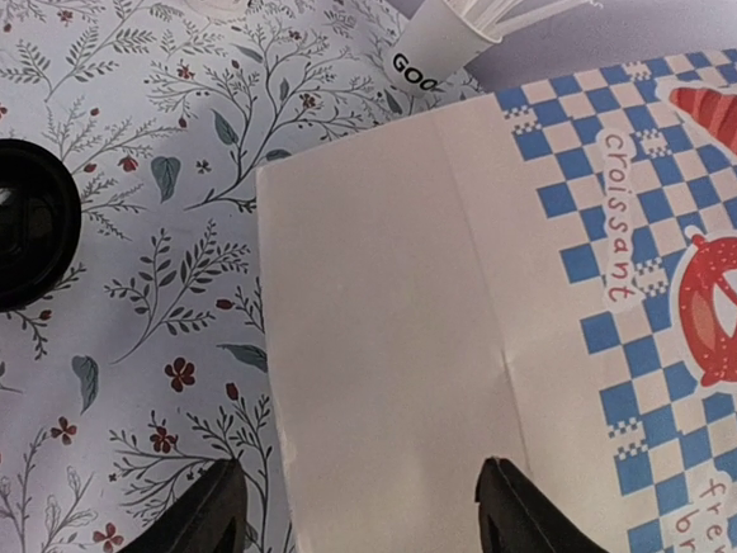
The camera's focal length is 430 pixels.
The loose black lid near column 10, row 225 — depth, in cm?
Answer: It's about 16.8 cm away.
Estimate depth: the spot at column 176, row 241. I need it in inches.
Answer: It's roughly 9.1 in from the lens.
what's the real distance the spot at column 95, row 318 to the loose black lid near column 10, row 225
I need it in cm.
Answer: Just about 6.9 cm.
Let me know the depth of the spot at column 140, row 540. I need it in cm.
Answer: Roughly 5.8 cm.
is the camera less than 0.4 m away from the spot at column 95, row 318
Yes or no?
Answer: yes
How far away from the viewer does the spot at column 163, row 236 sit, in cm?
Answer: I'd estimate 22.7 cm.
